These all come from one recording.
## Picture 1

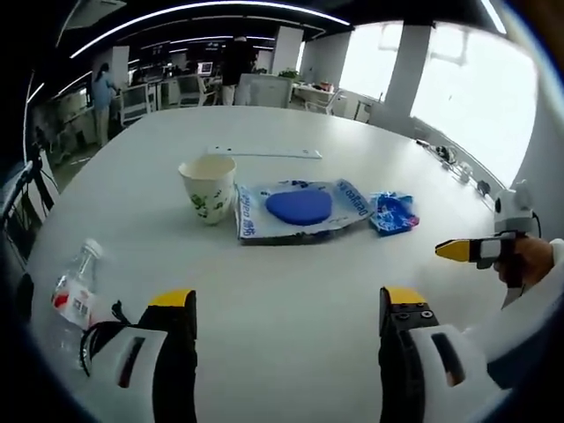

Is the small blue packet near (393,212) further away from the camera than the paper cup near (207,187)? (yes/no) Yes.
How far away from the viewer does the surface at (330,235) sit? 0.269 m.
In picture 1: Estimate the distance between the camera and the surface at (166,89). 3.240 m.
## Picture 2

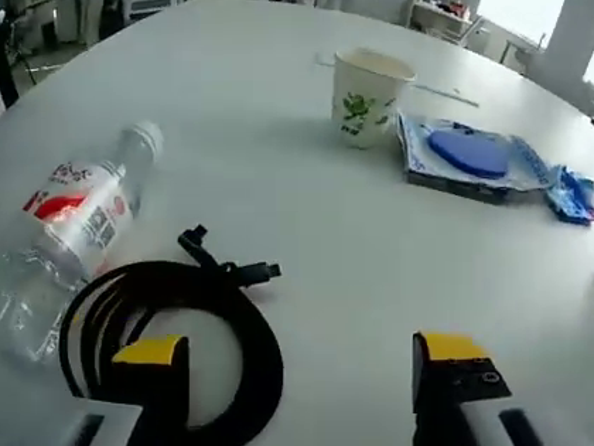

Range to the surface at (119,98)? 0.287 m.
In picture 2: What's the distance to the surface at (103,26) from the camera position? 2.373 m.
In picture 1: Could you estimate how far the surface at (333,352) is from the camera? 0.145 m.
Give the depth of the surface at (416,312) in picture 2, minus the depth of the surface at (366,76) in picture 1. -2.586 m.
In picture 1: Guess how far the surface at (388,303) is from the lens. 0.083 m.
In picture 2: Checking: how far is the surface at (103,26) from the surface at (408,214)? 3.908 m.
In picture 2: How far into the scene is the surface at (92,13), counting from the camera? 2.078 m.
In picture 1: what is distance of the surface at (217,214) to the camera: 0.236 m.
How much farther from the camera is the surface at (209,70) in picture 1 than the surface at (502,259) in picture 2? 2.143 m.
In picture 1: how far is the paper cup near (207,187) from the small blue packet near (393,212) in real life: 0.325 m.
